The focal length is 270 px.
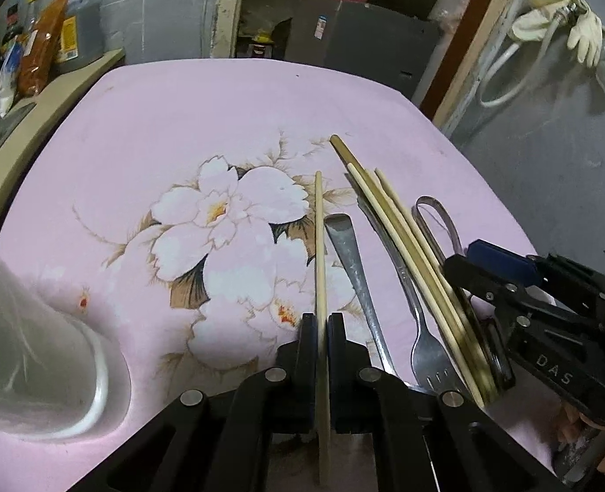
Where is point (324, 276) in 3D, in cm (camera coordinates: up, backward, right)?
(-1.7, -14.6, 1.2)

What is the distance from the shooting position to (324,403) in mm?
101

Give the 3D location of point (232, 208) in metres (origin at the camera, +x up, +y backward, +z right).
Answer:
(0.022, -0.159, -0.042)

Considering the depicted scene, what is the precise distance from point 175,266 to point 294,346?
77 mm

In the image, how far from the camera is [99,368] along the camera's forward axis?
79 mm

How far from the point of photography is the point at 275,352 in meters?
0.115

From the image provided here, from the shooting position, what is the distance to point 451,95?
0.681 m

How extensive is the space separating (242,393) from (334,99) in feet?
0.982

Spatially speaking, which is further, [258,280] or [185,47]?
[185,47]

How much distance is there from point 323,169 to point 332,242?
0.067 metres

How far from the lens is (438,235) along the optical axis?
0.181 m

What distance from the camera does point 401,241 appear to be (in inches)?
6.67

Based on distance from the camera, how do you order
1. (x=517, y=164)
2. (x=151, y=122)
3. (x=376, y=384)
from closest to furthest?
(x=376, y=384), (x=151, y=122), (x=517, y=164)

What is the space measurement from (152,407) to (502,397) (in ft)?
0.644

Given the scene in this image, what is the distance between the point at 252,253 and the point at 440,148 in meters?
0.252

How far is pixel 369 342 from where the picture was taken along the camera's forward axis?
0.423ft

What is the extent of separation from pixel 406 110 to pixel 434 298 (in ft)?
0.907

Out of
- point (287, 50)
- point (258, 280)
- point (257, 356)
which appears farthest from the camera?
point (287, 50)

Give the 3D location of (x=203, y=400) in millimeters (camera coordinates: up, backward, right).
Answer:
(-45, -65, -29)

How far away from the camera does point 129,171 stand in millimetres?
163

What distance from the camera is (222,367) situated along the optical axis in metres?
0.106

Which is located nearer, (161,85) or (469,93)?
(161,85)
